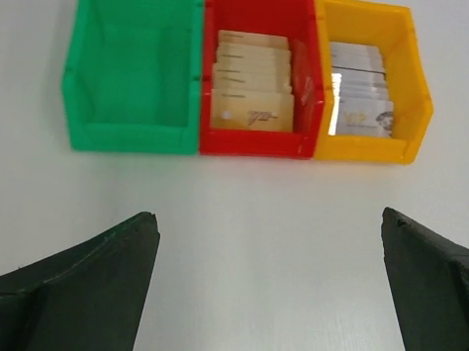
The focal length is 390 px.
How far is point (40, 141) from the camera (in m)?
0.394
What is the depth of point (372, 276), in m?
0.411
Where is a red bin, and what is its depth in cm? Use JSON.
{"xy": [305, 81], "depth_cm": 41.4}
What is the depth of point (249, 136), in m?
0.393
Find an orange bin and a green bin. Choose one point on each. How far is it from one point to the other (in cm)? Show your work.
Orange bin: at (415, 101), depth ≈ 42.5 cm
Green bin: at (132, 81), depth ≈ 43.4 cm
Gap in the image plane ≈ 31.6 cm
Depth gap = 43.4 - 42.5 = 0.9 cm
Total distance = √(gap in the image plane² + depth gap²) = √(31.6² + 0.9²) = 31.6 cm
